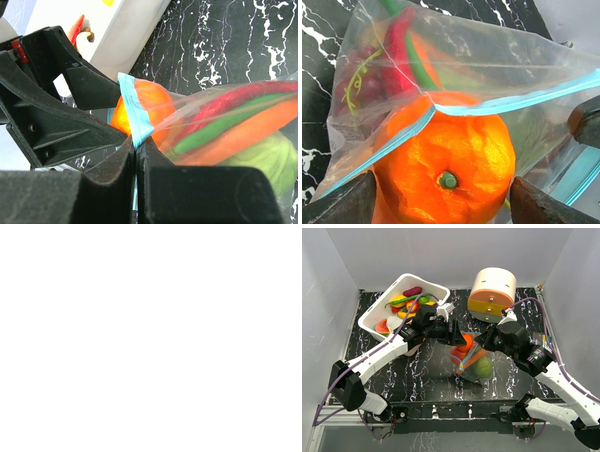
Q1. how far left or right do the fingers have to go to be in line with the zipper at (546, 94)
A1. Right 0.043 meters.

